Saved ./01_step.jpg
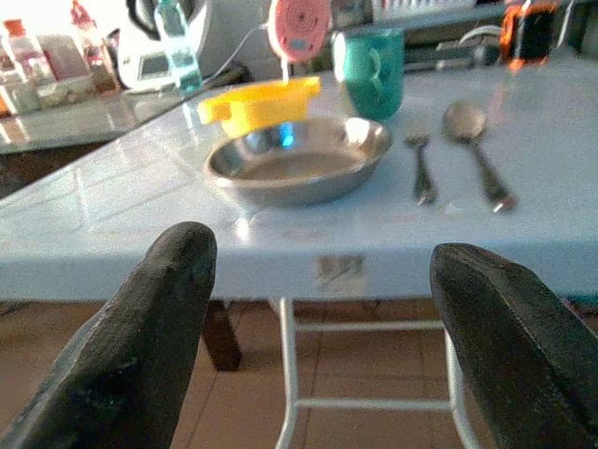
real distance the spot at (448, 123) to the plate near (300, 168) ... 15.8 centimetres
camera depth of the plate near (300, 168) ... 35.8 centimetres
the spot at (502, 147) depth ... 34.5 centimetres
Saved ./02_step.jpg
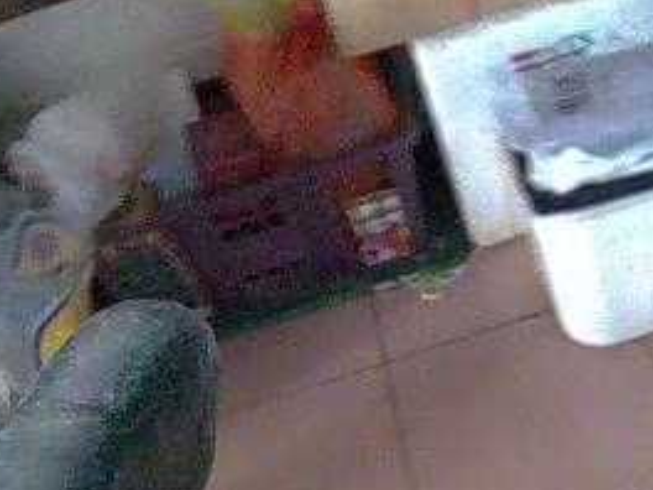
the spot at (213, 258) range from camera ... 122.5 centimetres
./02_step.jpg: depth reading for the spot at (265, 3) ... 109.2 centimetres
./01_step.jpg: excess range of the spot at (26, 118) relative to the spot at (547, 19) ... 45.5 centimetres
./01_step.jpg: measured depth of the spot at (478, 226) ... 24.3 centimetres
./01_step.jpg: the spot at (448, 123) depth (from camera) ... 37.8 centimetres
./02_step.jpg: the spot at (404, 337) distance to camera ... 117.7 centimetres
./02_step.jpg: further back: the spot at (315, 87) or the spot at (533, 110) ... the spot at (315, 87)
